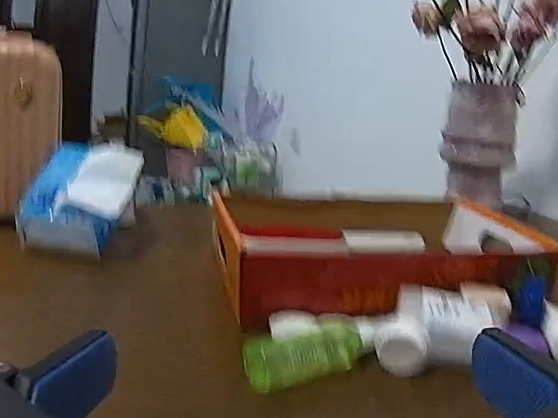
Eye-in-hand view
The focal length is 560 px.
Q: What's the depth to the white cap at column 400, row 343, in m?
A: about 0.39m
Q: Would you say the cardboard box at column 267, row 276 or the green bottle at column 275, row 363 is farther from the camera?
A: the cardboard box
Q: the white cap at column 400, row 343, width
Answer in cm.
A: about 4cm
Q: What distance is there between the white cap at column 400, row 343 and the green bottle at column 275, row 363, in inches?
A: about 4in
